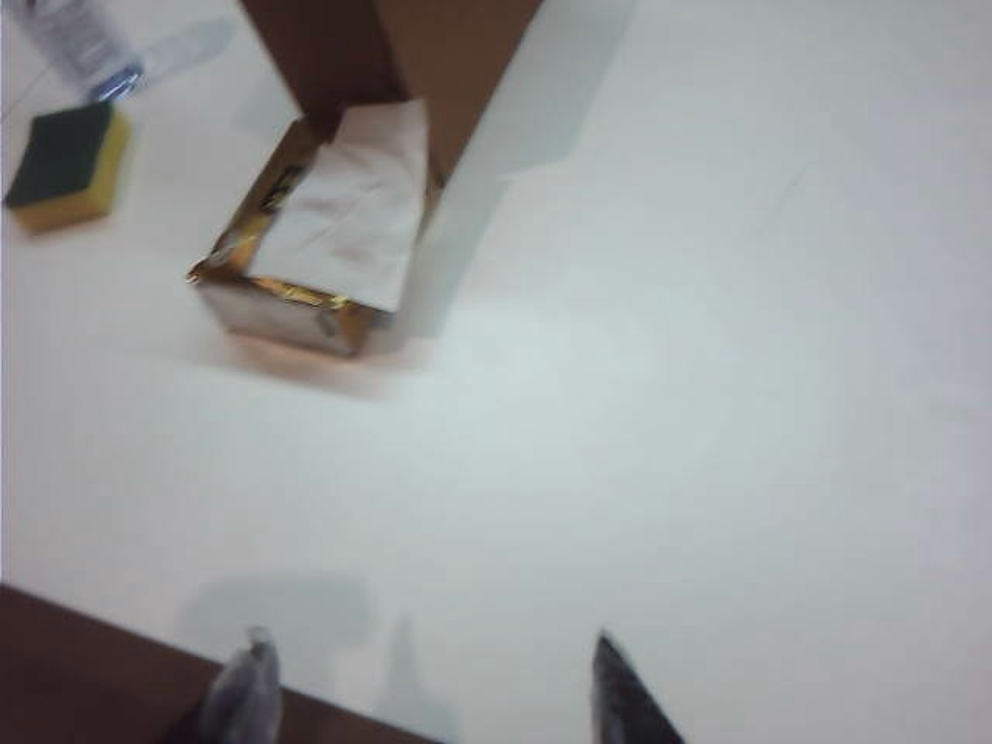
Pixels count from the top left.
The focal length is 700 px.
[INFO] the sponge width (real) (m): 0.078
